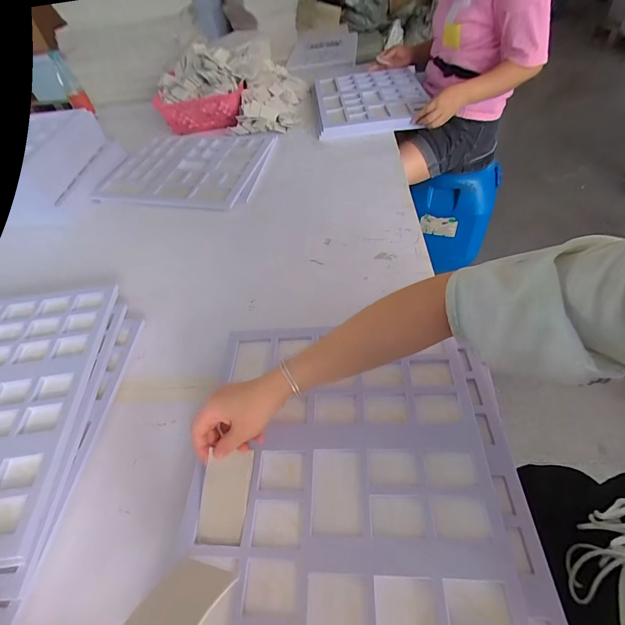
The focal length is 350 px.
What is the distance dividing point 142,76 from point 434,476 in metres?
1.601

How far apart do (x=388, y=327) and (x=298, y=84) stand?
1.216 meters

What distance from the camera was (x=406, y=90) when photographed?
113.9cm

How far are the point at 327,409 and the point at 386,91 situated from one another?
43.48 inches

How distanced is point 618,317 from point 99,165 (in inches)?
46.17

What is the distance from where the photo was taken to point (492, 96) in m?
1.007

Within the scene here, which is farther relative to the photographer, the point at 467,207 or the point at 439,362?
the point at 467,207

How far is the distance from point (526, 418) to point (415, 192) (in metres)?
0.878

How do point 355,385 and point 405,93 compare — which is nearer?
point 355,385

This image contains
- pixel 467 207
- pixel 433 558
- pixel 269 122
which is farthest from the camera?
pixel 467 207

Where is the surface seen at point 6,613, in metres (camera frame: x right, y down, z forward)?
(-0.333, 0.328, 0.377)

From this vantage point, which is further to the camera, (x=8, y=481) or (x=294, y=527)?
(x=8, y=481)

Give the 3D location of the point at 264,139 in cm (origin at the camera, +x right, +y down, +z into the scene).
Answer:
(-14.5, -52.0, 104.3)

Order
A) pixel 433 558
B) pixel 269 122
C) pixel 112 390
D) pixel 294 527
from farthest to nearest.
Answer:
1. pixel 269 122
2. pixel 112 390
3. pixel 294 527
4. pixel 433 558

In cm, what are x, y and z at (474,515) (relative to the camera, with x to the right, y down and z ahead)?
(17.2, 21.5, 36.8)

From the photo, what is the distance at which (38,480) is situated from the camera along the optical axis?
440 millimetres

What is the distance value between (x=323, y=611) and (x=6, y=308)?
0.716 meters

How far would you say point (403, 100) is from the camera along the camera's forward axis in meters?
1.111

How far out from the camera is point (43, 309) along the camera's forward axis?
626 millimetres

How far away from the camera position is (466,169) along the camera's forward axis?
1.248 metres

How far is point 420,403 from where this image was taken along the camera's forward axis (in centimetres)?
45.2

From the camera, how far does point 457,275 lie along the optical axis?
347mm

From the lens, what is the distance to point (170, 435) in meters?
0.516
